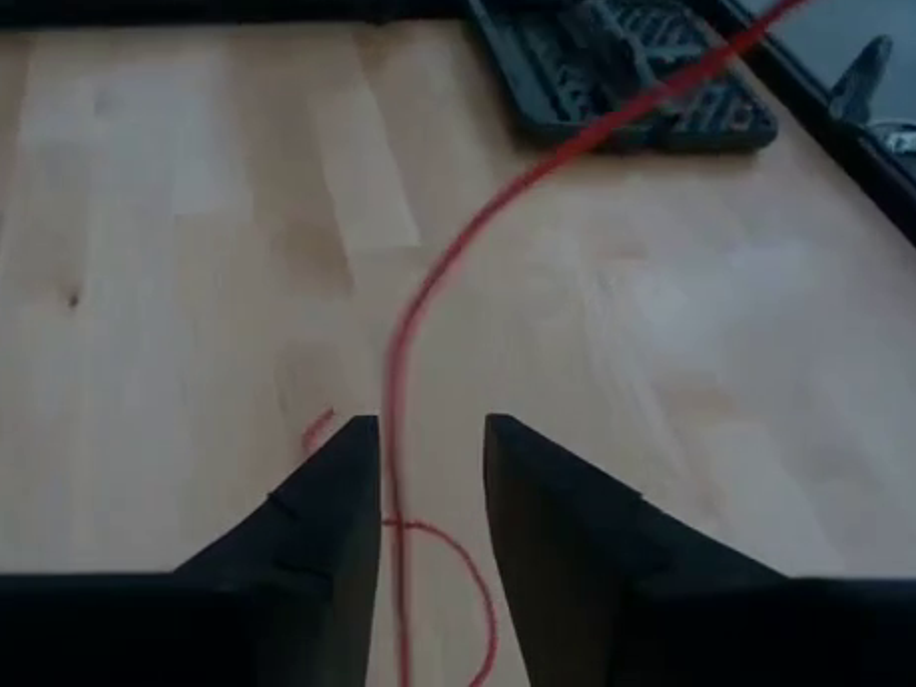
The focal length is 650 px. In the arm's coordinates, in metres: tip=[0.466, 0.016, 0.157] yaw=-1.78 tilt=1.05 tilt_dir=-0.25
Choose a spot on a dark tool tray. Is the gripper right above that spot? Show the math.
Dark tool tray: at (579, 50)
Going straight down, the gripper lands at: (368, 660)
Offset right in the picture ≈ 0.144 m
Offset up in the picture ≈ 0.389 m
Picture right, in the arm's axes = (cos(yaw), sin(yaw)) = (cos(-1.78), sin(-1.78)) = (-0.208, -0.978)
Picture up, in the arm's axes = (-sin(yaw), cos(yaw)) = (0.978, -0.208)
Move = offset right × picture right + offset up × picture up = 0.144 × (-0.208, -0.978) + 0.389 × (0.978, -0.208) = (0.350, -0.222) m
New position = tip + move = (0.466, 0.016) + (0.350, -0.222) = (0.816, -0.206) m
Distance to move = √(0.350² + (-0.222)²) = 0.414 m
Lined up (within 0.02 m)? 0.414 ≥ 0.02, so no
